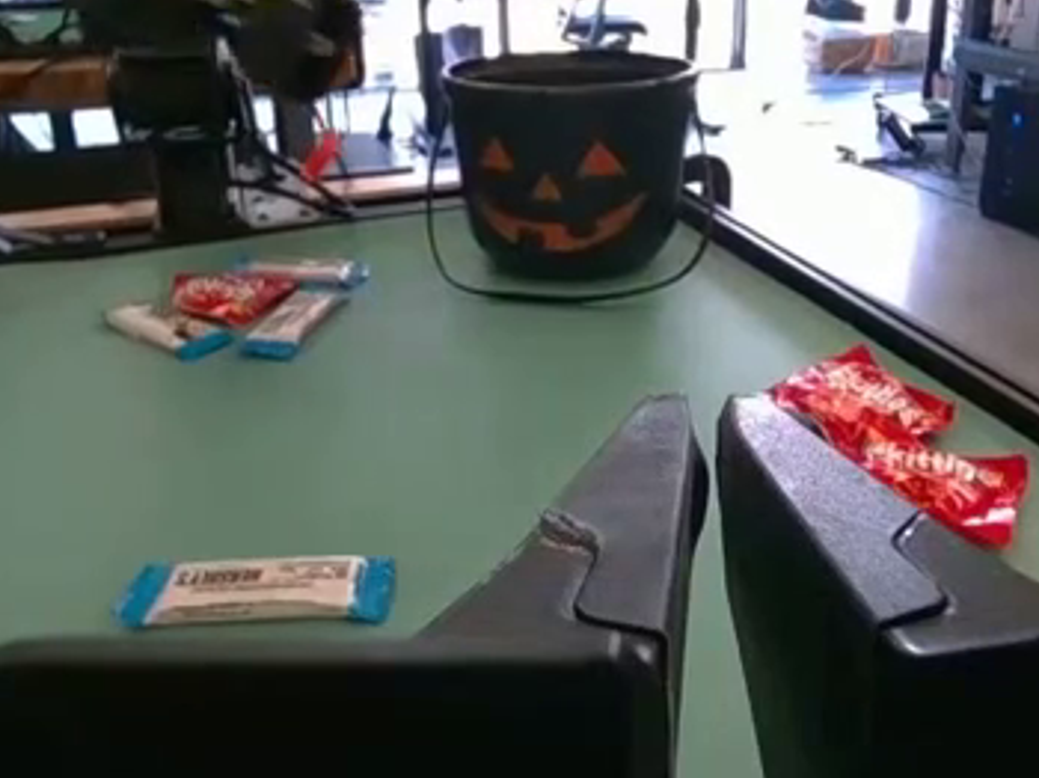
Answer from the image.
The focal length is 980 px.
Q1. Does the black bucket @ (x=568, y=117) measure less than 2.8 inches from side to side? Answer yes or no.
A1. no

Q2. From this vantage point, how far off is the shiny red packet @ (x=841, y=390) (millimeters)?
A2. 449 millimeters

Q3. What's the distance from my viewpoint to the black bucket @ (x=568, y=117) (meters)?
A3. 0.557 meters

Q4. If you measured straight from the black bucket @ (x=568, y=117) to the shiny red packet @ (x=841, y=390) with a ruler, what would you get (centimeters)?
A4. 22.4 centimeters

